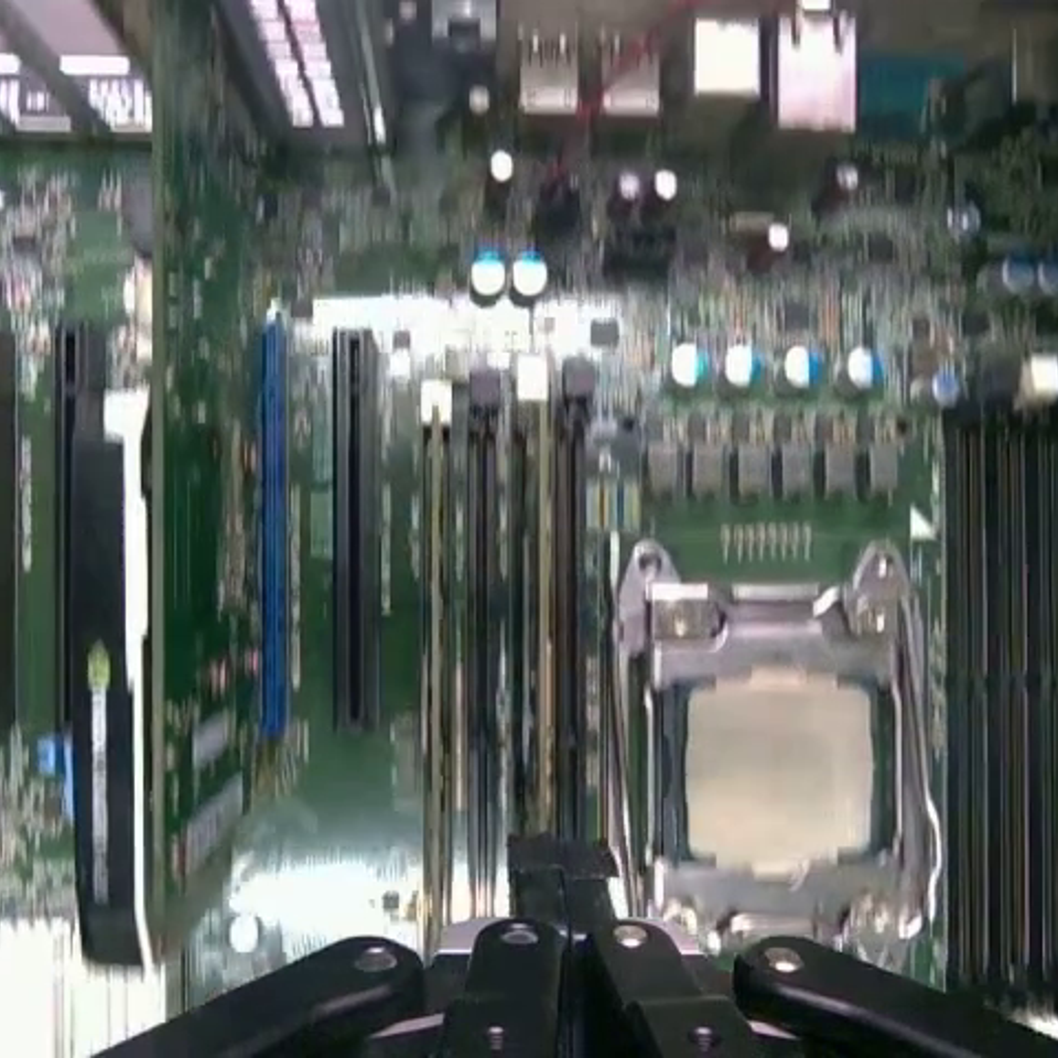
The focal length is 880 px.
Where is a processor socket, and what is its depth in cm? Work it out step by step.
Location: (770, 761)
Endpoints: (638, 760), (929, 746)
Size in the image = √((929 − 638)² + (760 − 746)²) = 291 px
True size ≈ 6.9 cm
Depth = focal length × true size / size in the image = 880 × 6.9 / 291 = 20.9 cm
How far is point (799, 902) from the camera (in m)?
0.20
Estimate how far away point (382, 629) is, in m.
0.20
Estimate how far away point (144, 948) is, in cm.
13.2
